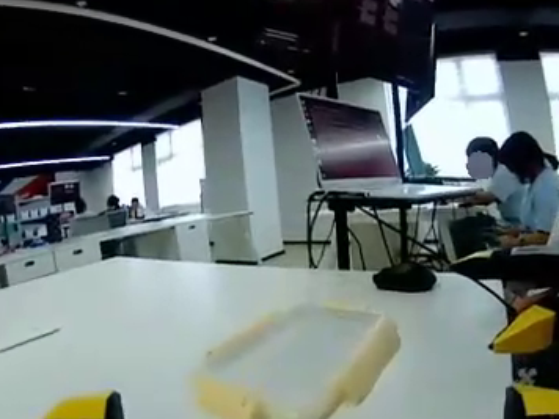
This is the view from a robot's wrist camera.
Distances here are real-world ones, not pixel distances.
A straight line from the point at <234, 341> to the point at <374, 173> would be 626 mm long.
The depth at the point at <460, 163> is 4031 mm.
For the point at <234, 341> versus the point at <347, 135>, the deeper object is the point at <347, 135>.
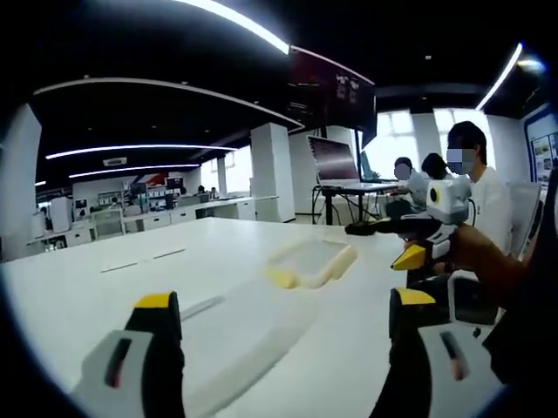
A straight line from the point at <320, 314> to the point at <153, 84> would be 3163 mm long.
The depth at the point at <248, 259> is 420 mm.
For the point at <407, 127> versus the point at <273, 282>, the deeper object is the point at <407, 127>.
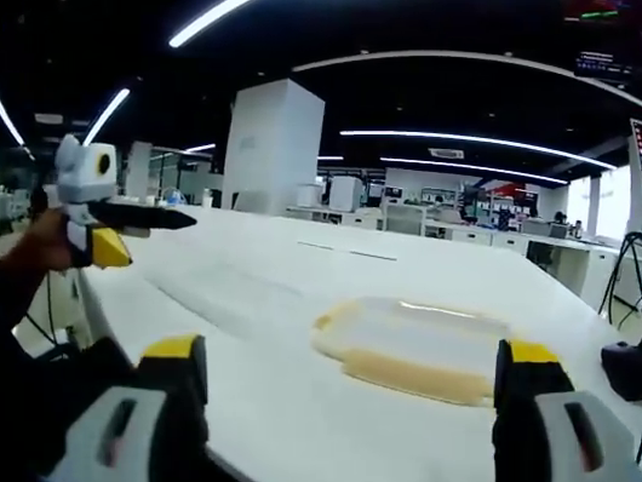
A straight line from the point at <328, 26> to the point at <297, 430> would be 3097 mm long.
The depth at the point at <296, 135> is 3524 mm.
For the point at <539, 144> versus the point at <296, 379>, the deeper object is the point at <539, 144>.
